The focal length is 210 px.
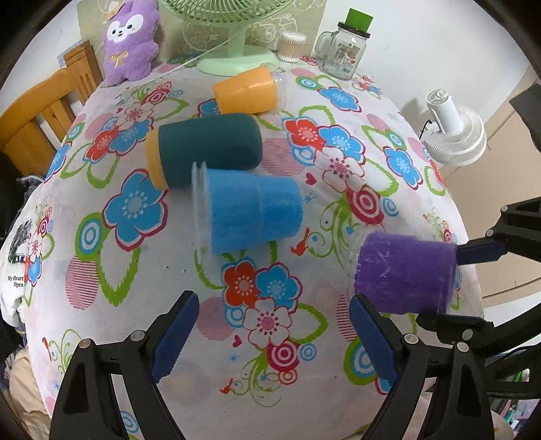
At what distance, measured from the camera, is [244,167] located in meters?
0.194

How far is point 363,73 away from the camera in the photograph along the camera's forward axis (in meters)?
0.412

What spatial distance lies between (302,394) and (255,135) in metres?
0.242

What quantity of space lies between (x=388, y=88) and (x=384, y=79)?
0.161 feet

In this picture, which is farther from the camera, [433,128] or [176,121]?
[433,128]

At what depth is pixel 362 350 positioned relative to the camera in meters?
0.167

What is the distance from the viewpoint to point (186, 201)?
0.641 ft

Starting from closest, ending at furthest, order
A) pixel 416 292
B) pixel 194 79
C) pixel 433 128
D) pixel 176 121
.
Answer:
1. pixel 416 292
2. pixel 176 121
3. pixel 194 79
4. pixel 433 128

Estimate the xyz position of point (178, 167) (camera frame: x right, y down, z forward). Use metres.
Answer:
(-0.082, -0.060, 0.162)

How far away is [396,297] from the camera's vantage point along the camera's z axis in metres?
0.118

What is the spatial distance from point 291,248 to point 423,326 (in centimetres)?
13.5

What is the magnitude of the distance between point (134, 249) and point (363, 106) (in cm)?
43.5

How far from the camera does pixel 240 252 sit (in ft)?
0.607

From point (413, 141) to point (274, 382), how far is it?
0.451 m

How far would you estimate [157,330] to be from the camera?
2.92 inches

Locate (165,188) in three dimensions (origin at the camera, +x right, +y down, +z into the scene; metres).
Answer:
(-0.102, -0.045, 0.178)

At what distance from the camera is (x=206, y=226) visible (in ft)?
0.417

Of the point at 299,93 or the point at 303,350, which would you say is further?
the point at 299,93

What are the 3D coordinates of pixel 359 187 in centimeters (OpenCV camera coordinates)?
(10.7, -5.9, 23.5)

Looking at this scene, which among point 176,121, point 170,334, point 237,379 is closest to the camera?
point 170,334

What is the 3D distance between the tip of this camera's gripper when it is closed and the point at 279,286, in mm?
51

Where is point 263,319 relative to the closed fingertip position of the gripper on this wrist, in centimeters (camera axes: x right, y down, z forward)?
(-0.7, 3.6, 3.6)

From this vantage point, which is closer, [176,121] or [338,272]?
[338,272]

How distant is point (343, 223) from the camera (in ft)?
0.698

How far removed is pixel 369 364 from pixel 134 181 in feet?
1.046

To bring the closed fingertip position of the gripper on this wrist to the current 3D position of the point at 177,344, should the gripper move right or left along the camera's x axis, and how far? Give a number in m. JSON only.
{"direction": "left", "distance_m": 0.045}

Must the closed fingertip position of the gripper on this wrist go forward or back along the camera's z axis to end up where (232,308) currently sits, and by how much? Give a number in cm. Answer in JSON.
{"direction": "forward", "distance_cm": 3.6}
